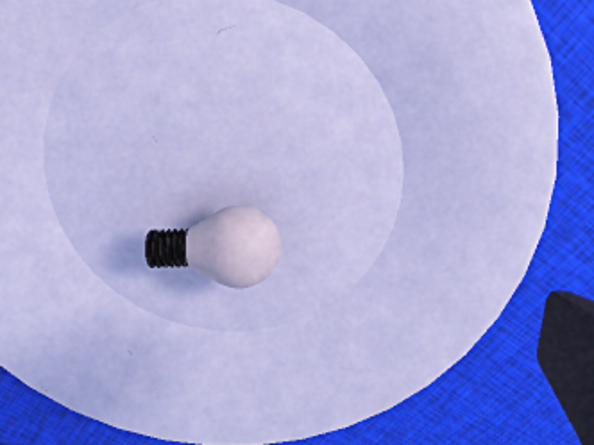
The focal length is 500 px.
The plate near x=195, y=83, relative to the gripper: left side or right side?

Left

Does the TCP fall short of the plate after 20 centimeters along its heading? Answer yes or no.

No

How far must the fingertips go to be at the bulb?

About 7.5 centimeters

